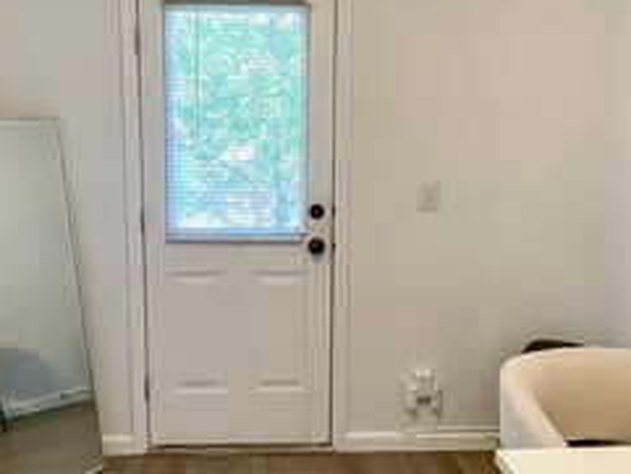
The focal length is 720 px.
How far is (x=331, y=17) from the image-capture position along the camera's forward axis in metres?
2.90

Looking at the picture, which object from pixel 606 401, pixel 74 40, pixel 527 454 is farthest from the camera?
pixel 74 40

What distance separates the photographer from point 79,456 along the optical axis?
2913 millimetres

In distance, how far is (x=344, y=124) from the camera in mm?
2964

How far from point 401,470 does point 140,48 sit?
2.04m

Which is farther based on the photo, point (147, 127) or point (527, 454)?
point (147, 127)

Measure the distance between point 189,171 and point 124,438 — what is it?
1196mm

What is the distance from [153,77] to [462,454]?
6.83 ft

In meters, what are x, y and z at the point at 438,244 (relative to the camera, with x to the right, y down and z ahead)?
(0.51, 0.03, 3.10)

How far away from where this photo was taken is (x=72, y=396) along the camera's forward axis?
9.51 ft

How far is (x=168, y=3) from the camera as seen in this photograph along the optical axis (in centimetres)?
284

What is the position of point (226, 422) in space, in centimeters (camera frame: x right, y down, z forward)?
(-40, 81, 314)

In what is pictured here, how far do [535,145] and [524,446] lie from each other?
160 cm

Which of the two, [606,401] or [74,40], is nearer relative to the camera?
[606,401]

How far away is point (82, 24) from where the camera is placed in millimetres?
2822

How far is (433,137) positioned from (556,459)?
171 cm

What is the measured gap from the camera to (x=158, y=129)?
289 centimetres

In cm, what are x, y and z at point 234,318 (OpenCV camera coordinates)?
(-36, 34, 307)

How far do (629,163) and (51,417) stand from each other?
253cm

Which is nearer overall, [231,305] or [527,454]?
[527,454]

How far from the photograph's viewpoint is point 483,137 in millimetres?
3056

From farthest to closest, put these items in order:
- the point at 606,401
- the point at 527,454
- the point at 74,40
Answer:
the point at 74,40, the point at 606,401, the point at 527,454

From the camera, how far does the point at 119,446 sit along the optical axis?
122 inches
